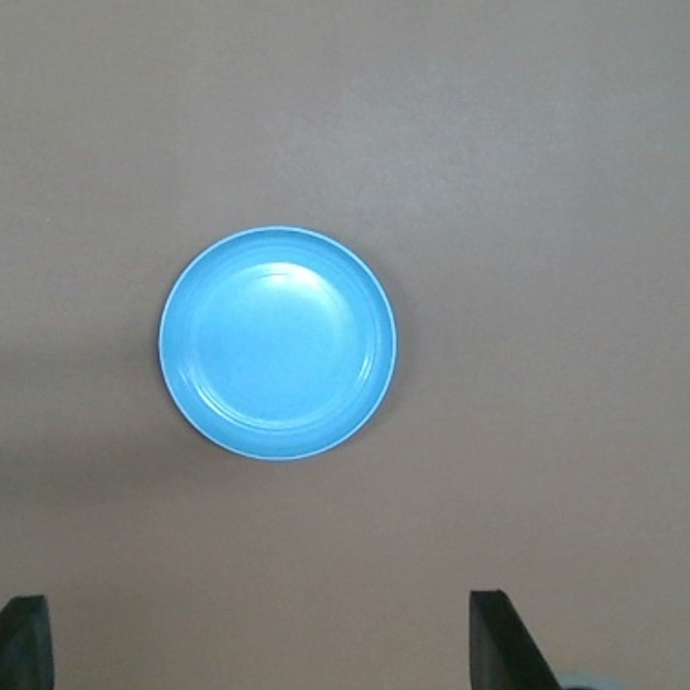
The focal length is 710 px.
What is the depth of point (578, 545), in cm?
65.1
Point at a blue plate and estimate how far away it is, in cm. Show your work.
Pixel: (278, 322)
Opposite edges: (160, 344), (395, 344)
Apparent size = 395 - 160 = 235 px
Actual size ≈ 19.7 cm
Distance = focal length × actual size / apparent size = 710 × 19.7 / 235 = 59.5 cm
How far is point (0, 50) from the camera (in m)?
0.578
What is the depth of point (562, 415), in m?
0.634
